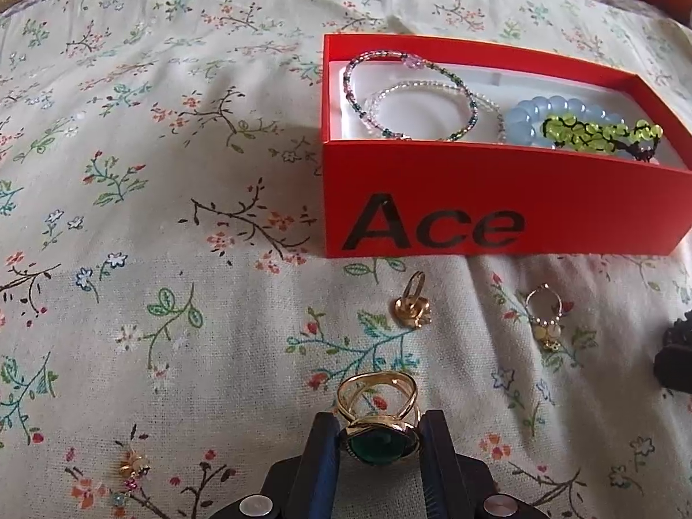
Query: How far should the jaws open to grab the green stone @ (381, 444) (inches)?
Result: 0.6 inches
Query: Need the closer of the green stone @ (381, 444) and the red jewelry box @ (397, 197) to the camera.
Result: the green stone
